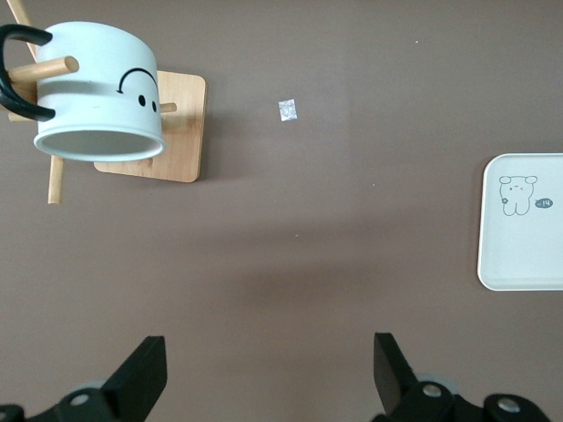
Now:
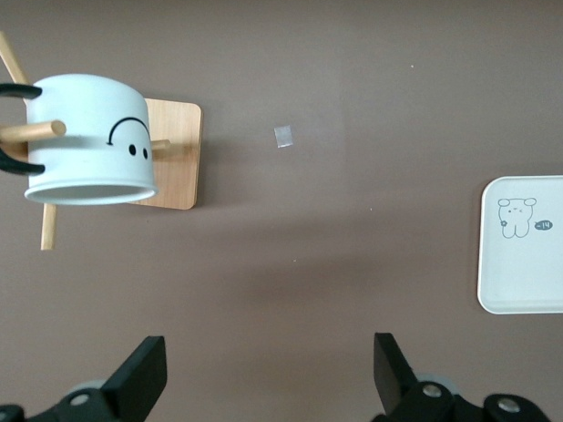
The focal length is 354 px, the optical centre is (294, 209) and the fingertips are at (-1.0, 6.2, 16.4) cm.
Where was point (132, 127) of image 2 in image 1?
[141, 78]
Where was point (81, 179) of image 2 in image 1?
[91, 124]
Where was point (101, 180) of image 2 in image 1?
[111, 126]
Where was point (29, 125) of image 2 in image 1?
[41, 63]
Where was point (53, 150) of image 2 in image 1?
[63, 95]
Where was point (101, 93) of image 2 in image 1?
[112, 41]
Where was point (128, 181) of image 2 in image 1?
[138, 131]
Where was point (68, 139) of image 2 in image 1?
[79, 85]
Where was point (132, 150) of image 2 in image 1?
[141, 101]
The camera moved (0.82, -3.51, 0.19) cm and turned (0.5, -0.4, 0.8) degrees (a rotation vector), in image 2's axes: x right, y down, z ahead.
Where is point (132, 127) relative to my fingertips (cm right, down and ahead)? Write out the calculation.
Match in image 1: (141, 78)
Lens distortion: small
With the camera's turn undone = (141, 78) rotated by (-0.5, 0.4, -0.8) degrees = (143, 84)
Disparity in y = 84 - 127 = -43 px
Pixels from centre = 84 - 209 = -125 px
Depth = (focal length × move down - pixels from centre × move ahead) / disparity = (354 × (-3.51) - (-125) × 0.19) / (-43) = (-1242.54 - (-23.75)) / (-43) = -1218.79 / (-43) = 28.3 cm
Right of the camera = (x - centre x) × depth / focal length = (132 - 294) × 28.3 / 354 = -13.0 cm
Down from the camera = (y - centre y) × depth / focal length = (127 - 209) × 28.3 / 354 = -6.6 cm
From the fingertips = (right, down, depth) - fingertips = (-13.0, -6.6, 28.3) - (-1.0, 6.2, 16.4) = (-12.0, -12.8, 11.9) cm
Would closing now pinch that exact spot? no
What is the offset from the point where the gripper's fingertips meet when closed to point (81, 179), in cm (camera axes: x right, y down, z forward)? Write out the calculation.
Match in image 1: (91, 124)
Lens distortion: small
With the camera's turn undone = (91, 124) rotated by (-0.5, 0.4, -0.8) degrees = (94, 130)
Disparity in y = 130 - 179 = -49 px
Pixels from centre = 130 - 209 = -79 px
Depth = (focal length × move down - pixels from centre × move ahead) / disparity = (354 × (-3.51) - (-79) × 0.19) / (-49) = (-1242.54 - (-15.01)) / (-49) = -1227.53 / (-49) = 25.1 cm
Right of the camera = (x - centre x) × depth / focal length = (81 - 294) × 25.1 / 354 = -15.1 cm
Down from the camera = (y - centre y) × depth / focal length = (179 - 209) × 25.1 / 354 = -2.1 cm
From the fingertips = (right, down, depth) - fingertips = (-15.1, -2.1, 25.1) - (-1.0, 6.2, 16.4) = (-14.1, -8.3, 8.7) cm
Would closing now pinch that exact spot? no
